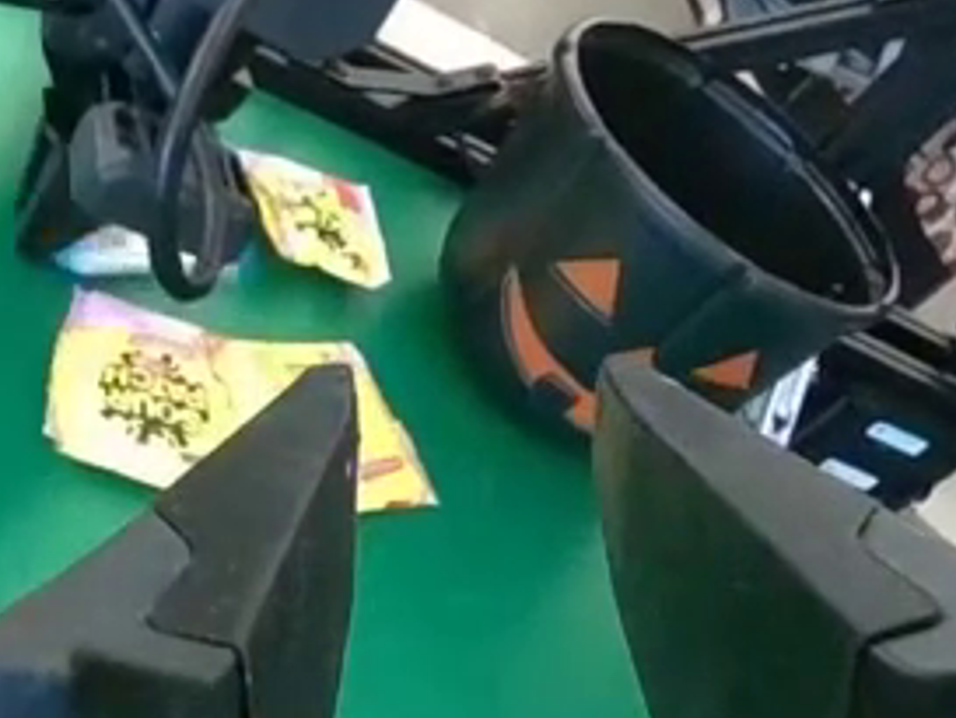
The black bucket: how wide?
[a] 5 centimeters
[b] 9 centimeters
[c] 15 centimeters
[c] 15 centimeters
